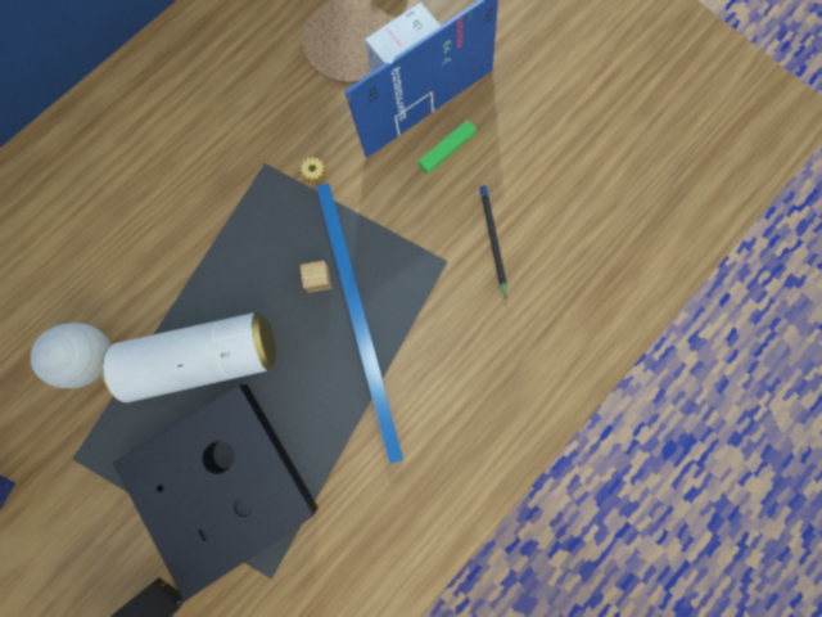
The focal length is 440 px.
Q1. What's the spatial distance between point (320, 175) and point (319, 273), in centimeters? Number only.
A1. 10.4

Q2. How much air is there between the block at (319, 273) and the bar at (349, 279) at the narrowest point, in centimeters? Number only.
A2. 1.0

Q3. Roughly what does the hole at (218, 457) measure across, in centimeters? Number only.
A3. 2.8

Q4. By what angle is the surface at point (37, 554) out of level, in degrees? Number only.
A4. 0

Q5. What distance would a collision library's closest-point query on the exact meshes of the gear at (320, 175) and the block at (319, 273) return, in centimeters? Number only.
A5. 8.8

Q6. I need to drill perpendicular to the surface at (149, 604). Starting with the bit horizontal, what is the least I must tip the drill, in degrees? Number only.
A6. 0

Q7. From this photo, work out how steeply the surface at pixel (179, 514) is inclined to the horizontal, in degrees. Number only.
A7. 0

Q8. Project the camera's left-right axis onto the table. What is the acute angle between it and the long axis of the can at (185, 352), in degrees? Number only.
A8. 13

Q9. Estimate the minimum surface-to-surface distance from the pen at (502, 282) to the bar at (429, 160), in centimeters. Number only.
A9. 4.7

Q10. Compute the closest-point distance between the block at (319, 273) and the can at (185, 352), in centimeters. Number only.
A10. 4.4

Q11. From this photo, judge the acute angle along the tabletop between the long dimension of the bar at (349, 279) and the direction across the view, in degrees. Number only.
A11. 74

